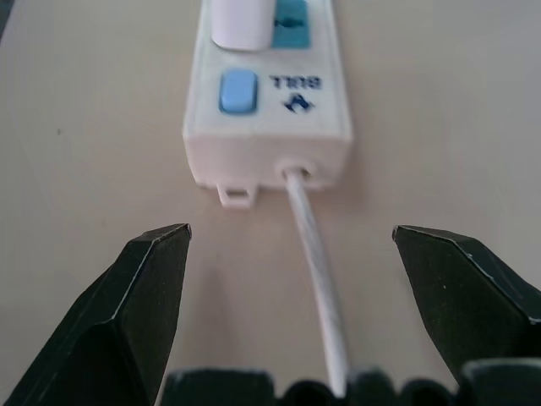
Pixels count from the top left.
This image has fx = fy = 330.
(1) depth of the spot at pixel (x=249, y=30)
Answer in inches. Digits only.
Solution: 5.0
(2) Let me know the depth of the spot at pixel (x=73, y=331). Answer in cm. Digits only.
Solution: 5.7
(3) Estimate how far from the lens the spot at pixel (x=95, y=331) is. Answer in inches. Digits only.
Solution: 2.3
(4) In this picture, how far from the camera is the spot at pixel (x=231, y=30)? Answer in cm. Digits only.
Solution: 12.6
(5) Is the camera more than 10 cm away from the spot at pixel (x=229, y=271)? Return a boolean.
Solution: true
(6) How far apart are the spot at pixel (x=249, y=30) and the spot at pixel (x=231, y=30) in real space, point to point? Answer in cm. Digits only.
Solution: 0.7
